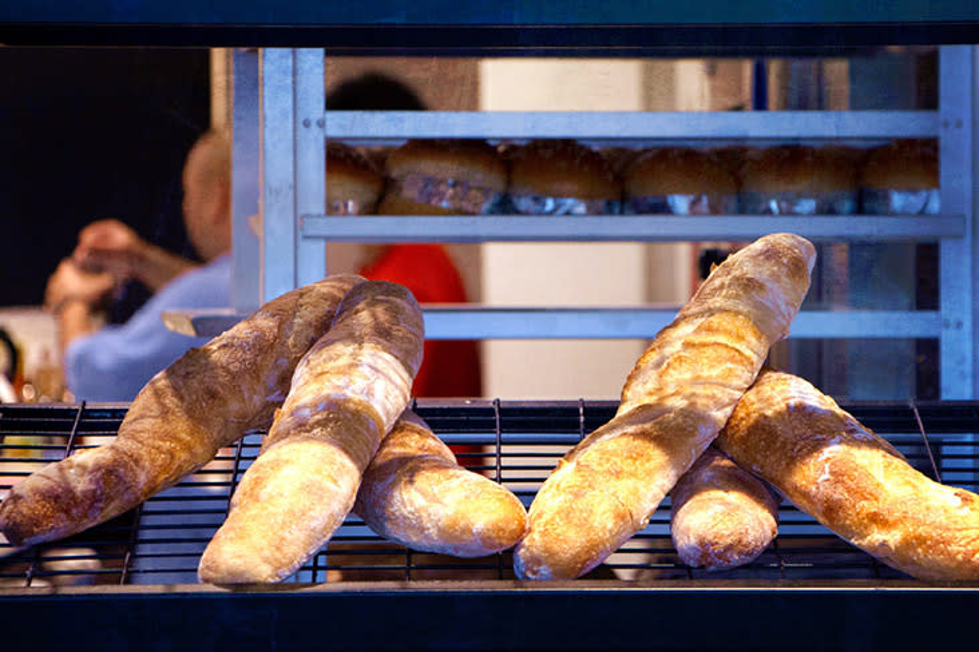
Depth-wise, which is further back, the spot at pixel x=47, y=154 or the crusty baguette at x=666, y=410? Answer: I think the spot at pixel x=47, y=154.
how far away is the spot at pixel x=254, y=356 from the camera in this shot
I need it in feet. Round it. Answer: It's about 4 feet away.
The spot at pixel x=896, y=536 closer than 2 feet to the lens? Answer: No.
